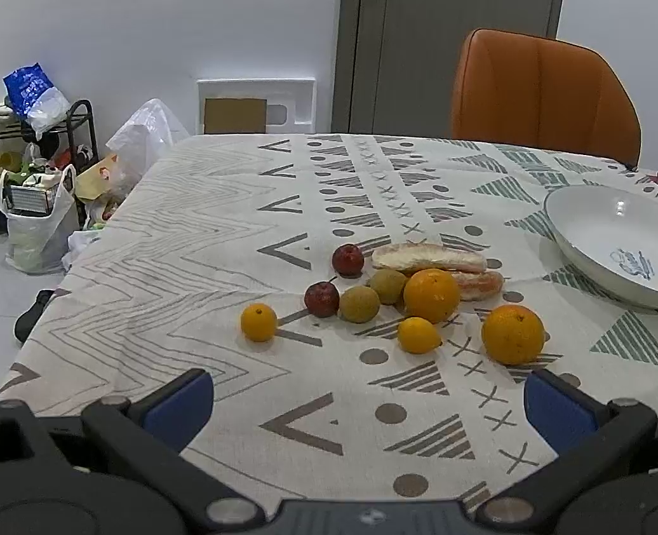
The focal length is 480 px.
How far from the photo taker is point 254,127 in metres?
1.75

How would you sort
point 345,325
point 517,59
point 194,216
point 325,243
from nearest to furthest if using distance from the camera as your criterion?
point 345,325 → point 325,243 → point 194,216 → point 517,59

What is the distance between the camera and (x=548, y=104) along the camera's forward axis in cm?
87.7

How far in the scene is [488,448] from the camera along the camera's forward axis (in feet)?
0.78

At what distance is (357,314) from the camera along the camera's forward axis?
1.049ft

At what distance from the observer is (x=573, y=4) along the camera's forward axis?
1446 mm

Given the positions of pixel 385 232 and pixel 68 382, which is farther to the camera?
pixel 385 232

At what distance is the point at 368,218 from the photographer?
0.44m

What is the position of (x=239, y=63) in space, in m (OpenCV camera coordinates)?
(-0.353, -0.767, 1.657)

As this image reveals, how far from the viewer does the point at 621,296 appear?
1.116ft

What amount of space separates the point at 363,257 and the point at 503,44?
2.261ft

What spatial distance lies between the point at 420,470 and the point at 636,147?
948 mm

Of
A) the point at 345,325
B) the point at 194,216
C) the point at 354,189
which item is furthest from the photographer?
the point at 354,189

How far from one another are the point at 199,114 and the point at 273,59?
360 millimetres

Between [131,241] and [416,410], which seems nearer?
[416,410]

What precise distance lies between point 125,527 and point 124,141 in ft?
5.73

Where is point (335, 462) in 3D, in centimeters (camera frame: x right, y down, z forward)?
(0.2, 10.2, 23.3)

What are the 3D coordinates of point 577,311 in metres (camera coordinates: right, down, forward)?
(0.196, 0.035, 0.339)

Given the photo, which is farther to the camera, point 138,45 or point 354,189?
point 138,45

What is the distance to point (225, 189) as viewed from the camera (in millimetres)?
487

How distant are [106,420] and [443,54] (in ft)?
6.12

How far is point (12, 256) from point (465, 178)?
5.682ft

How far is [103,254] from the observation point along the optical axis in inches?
14.78
